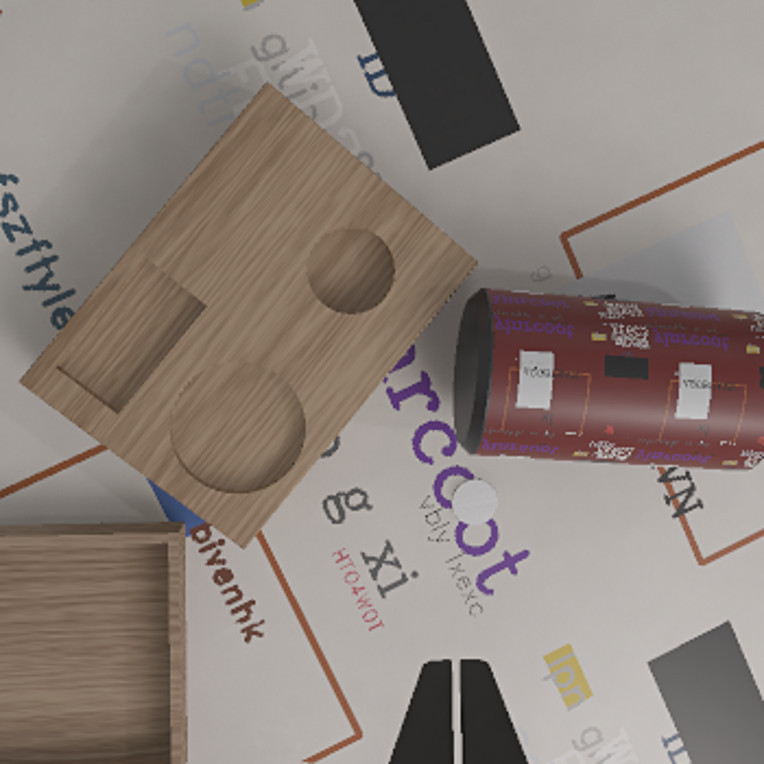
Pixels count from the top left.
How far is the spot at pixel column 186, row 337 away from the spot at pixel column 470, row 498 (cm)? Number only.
14
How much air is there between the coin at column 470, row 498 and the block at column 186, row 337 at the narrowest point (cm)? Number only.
6
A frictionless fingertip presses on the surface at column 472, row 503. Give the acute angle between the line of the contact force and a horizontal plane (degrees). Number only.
90
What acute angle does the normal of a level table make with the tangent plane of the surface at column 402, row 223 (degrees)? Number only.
90
